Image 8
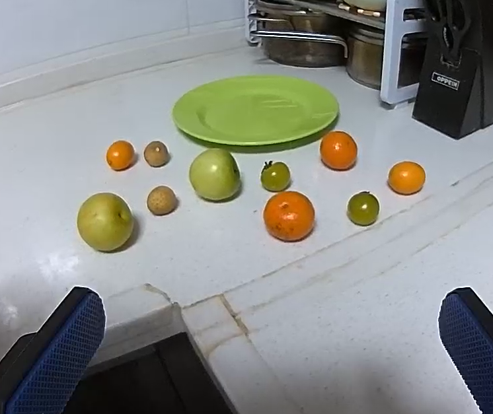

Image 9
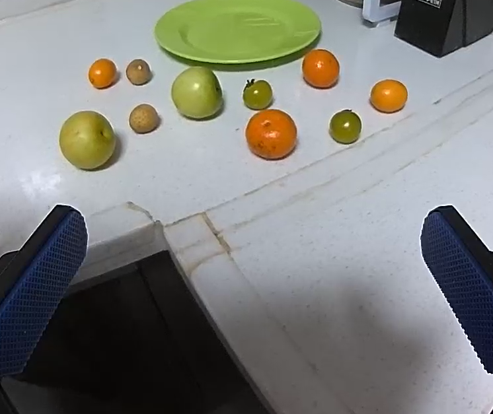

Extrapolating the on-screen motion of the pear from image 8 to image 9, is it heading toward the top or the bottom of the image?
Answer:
The top
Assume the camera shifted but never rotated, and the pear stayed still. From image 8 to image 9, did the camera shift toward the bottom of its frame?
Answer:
Yes
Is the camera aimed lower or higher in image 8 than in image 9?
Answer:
Higher
